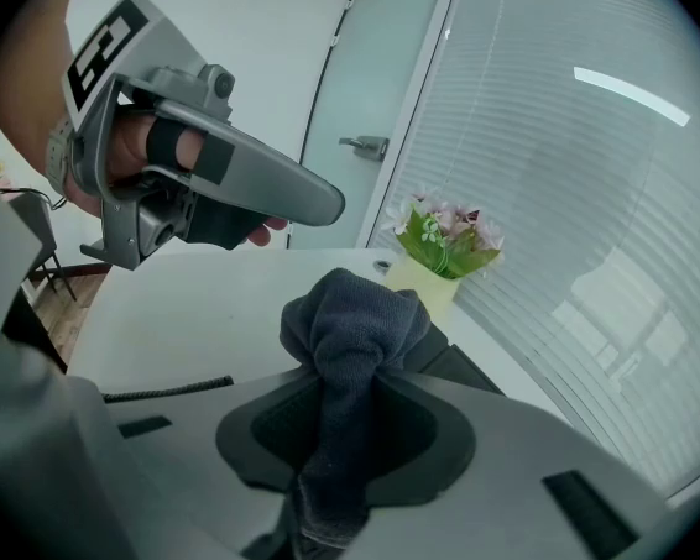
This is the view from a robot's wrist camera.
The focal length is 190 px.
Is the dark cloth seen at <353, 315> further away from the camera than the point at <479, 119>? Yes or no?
No
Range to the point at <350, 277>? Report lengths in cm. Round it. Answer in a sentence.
In camera coordinates, the point at <350, 277> has a depth of 10 centimeters.
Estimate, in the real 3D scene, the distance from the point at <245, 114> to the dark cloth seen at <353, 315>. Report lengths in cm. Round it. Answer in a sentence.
Measured in 3D, the distance from the point at <245, 114> to the dark cloth seen at <353, 315> is 138 centimeters.
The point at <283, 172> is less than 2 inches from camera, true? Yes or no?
No
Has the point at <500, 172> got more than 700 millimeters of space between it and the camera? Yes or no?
No
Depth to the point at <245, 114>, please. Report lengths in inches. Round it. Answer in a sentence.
Relative to the camera, the point at <245, 114> sits at a depth of 31 inches.
